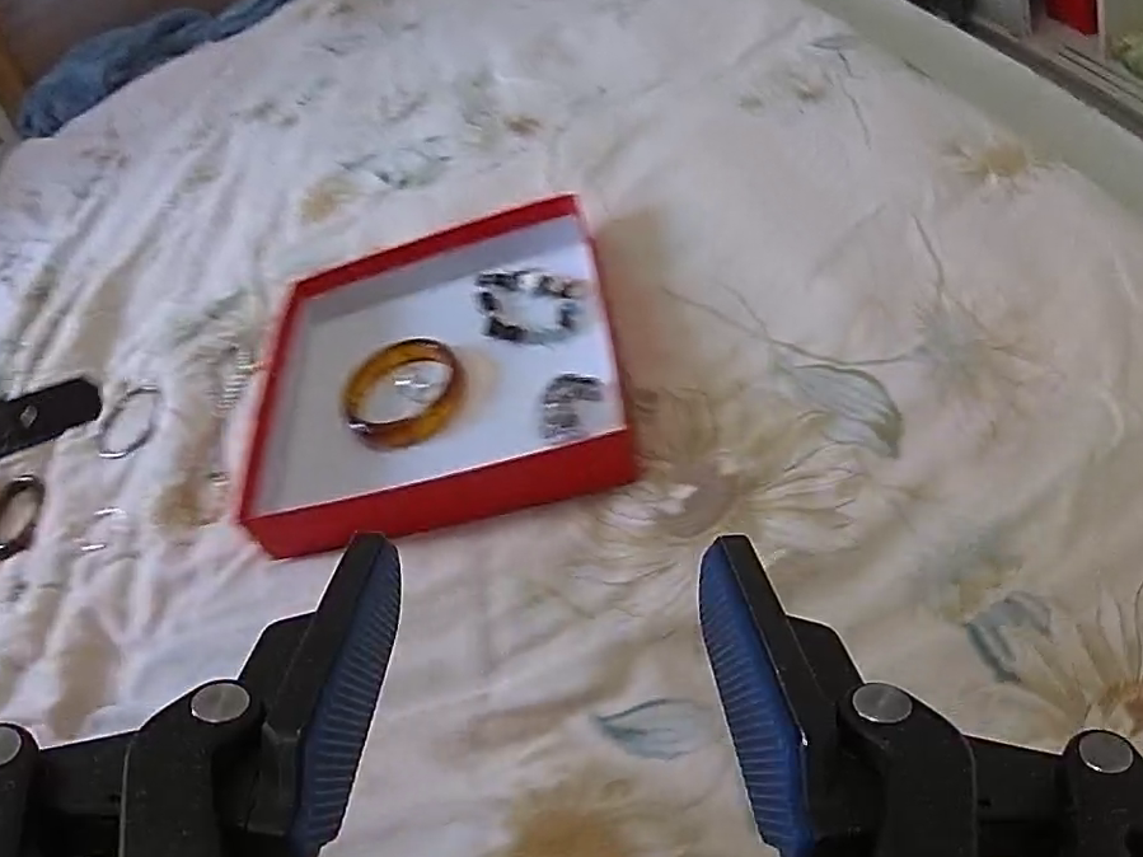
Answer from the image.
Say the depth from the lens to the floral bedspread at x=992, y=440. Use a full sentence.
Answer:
The camera's distance to the floral bedspread comes out to 285 millimeters.
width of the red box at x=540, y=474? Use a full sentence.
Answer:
From the image, the width of the red box at x=540, y=474 is estimated at 215 millimeters.
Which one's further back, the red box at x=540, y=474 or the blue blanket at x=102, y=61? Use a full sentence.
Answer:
Between the blue blanket and the red box at x=540, y=474, the one that lies farther from the camera is the blue blanket.
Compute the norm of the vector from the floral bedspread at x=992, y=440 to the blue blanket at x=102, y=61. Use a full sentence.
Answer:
The floral bedspread at x=992, y=440 and the blue blanket at x=102, y=61 sit about 1760 millimeters from each other.
